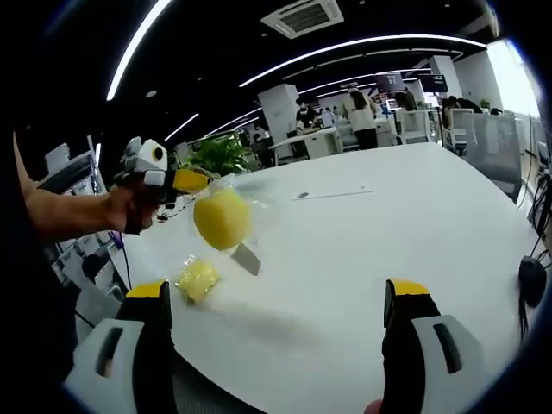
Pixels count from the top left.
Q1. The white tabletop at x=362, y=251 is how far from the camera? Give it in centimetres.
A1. Its depth is about 30.9cm.

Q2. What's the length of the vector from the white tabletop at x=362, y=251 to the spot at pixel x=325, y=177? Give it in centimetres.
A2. About 49.2cm.

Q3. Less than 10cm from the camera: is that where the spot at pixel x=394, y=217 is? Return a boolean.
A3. false

